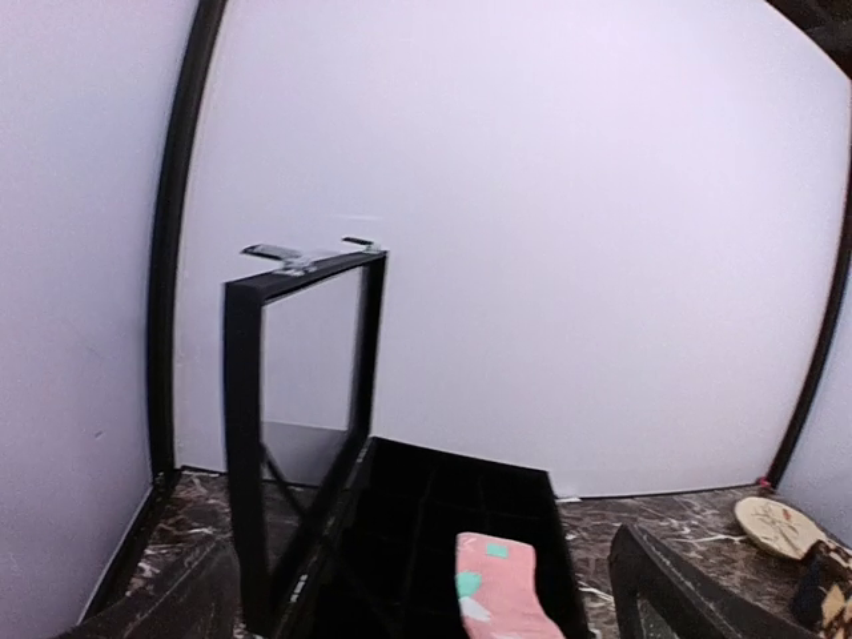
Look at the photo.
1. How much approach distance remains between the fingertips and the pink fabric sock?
Roughly 199 mm
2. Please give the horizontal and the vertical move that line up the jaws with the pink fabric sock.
Right by 76 mm, then down by 291 mm
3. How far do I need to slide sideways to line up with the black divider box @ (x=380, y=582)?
Left by 36 mm
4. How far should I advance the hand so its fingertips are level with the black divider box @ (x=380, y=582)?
Roughly 200 mm
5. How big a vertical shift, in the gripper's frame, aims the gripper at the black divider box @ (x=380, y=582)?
Down by 313 mm
